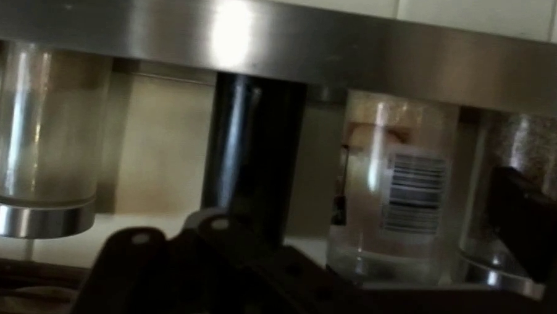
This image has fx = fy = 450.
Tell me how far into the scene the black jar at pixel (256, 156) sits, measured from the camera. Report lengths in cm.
18.6 cm
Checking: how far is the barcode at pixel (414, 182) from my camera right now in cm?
16.4 cm
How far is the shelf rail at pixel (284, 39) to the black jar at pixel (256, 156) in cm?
5.6 cm
